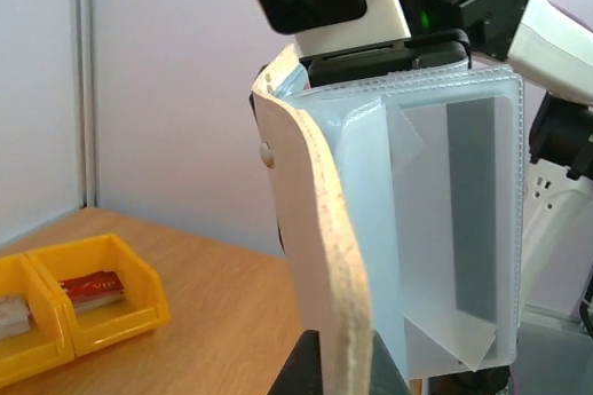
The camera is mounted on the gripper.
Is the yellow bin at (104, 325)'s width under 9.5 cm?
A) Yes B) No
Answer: B
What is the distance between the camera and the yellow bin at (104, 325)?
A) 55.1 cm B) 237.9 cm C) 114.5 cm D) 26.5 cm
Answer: A
